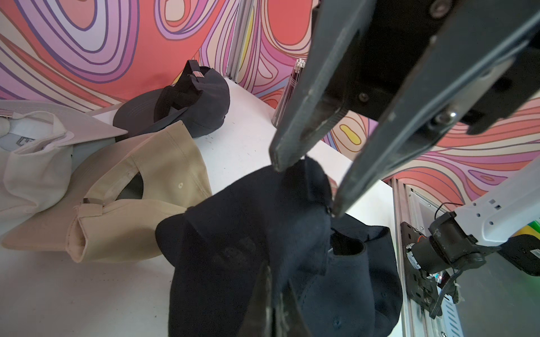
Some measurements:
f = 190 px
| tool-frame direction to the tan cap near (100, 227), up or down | down |
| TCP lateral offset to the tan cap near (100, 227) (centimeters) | left 15.9 |
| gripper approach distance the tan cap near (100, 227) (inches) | 2.8 |
